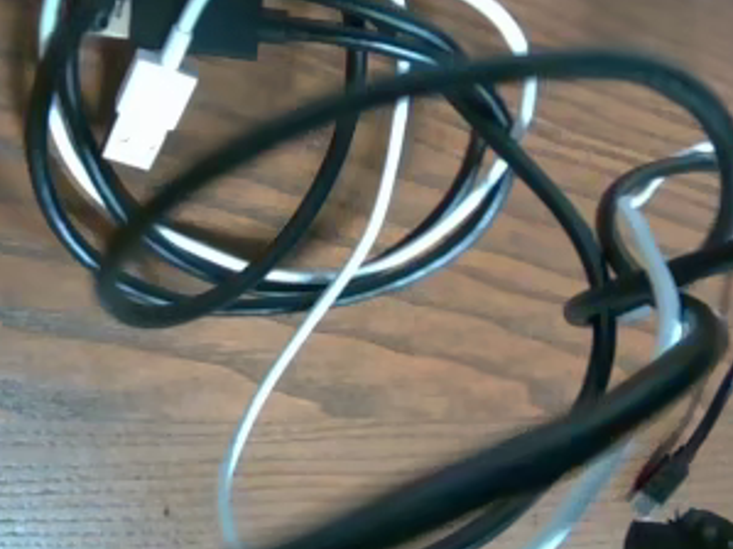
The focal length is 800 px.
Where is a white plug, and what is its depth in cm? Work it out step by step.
Pixel: (155, 89)
Opposite edges: (123, 163), (167, 67)
Apparent size = √((167 - 123)² + (163 - 67)²) = 106 px
Actual size ≈ 2.4 cm
Distance from the camera = focal length × actual size / apparent size = 800 × 2.4 / 106 = 18.1 cm
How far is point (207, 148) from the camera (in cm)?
19.8
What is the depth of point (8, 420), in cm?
18.4
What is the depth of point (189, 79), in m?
0.177
